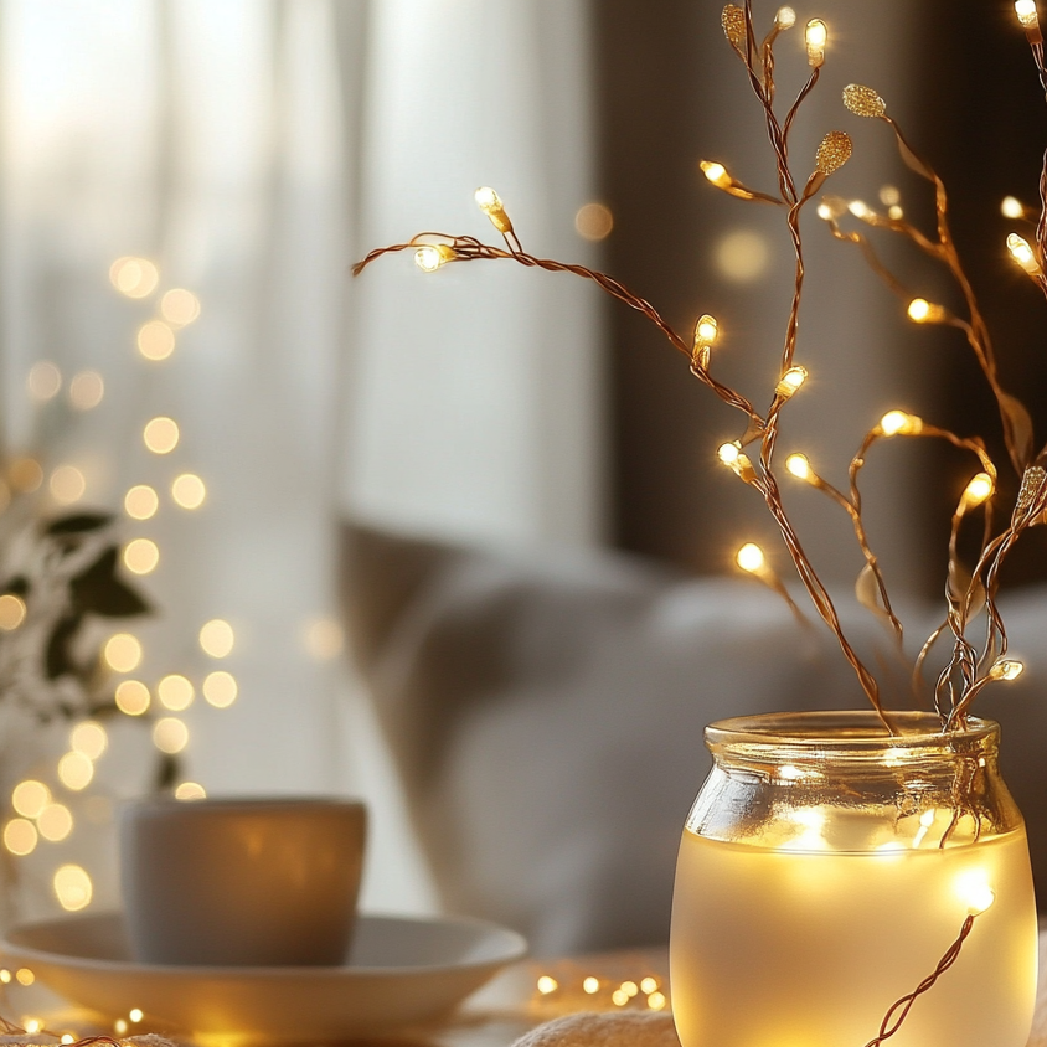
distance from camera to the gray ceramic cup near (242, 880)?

73.7 cm

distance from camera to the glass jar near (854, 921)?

60.1 cm

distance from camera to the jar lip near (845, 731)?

66.1 cm

